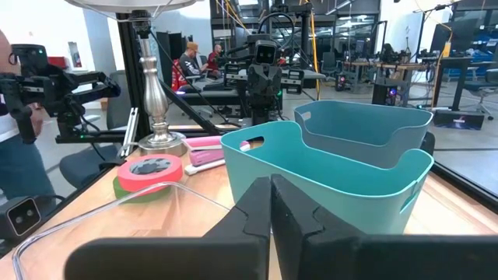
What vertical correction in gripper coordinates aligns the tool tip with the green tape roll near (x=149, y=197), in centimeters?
20.2 centimeters down
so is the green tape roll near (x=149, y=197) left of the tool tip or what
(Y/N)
Y
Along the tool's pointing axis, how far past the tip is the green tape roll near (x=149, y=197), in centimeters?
29.7 centimeters
